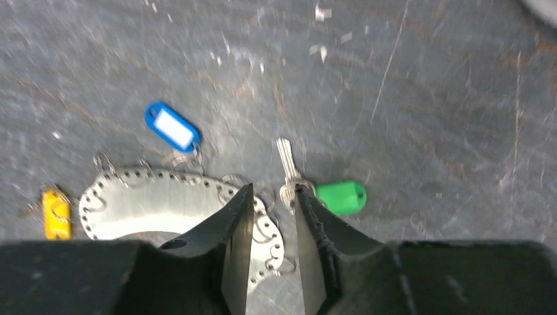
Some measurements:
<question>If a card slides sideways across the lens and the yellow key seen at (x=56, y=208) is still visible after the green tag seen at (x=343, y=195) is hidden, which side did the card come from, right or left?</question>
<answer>right</answer>
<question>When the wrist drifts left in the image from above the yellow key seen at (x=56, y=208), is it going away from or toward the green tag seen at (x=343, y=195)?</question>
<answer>away from</answer>
